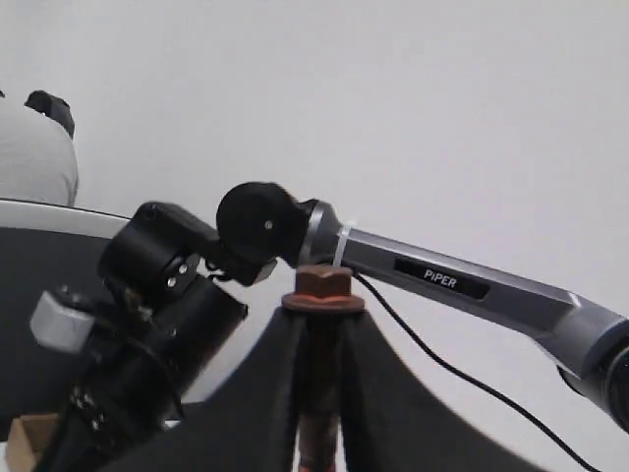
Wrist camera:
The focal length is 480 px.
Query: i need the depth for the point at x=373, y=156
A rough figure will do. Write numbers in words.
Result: Ninety centimetres.
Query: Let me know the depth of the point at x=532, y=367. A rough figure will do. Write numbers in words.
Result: Seventy-three centimetres.
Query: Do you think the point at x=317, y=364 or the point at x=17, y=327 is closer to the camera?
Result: The point at x=317, y=364.
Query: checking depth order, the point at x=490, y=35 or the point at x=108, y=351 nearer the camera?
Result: The point at x=108, y=351.
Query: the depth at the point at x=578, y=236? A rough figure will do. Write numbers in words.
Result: Seventy-one centimetres.
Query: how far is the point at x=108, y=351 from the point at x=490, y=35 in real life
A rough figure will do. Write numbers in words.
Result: Seventy-three centimetres.
